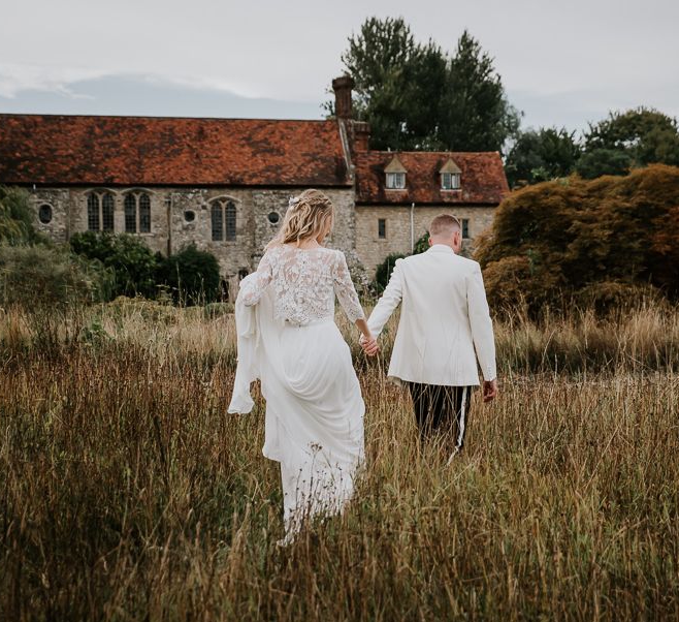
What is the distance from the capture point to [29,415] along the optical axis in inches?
192

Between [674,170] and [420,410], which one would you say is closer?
[420,410]

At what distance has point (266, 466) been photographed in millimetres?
4586

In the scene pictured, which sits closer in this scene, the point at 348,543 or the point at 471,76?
the point at 348,543

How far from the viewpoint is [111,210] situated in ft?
117

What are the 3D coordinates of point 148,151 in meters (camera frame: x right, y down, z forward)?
(-8.96, -7.46, 36.39)

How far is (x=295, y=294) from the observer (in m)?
4.29

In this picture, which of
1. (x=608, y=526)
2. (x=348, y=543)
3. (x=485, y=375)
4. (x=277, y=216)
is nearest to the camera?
(x=348, y=543)

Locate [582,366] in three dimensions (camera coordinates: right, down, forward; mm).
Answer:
(3212, 730, 10215)

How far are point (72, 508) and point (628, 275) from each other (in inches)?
473

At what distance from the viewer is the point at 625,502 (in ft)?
13.2

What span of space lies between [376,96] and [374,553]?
50.1 metres

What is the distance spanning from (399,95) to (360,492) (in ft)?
162

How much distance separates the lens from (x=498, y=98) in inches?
2068

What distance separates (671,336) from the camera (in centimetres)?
1056

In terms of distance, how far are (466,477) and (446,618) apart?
1.32 m

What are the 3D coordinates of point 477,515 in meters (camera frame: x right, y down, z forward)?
(0.61, 0.91, 3.45)

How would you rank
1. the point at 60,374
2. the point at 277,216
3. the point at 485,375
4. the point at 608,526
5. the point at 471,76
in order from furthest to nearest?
the point at 471,76, the point at 277,216, the point at 60,374, the point at 485,375, the point at 608,526

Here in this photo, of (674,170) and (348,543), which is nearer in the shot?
(348,543)

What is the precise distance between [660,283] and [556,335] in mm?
4300

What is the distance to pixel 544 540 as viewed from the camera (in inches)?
124

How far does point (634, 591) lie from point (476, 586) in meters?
0.57

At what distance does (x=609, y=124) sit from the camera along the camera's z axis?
54536 millimetres
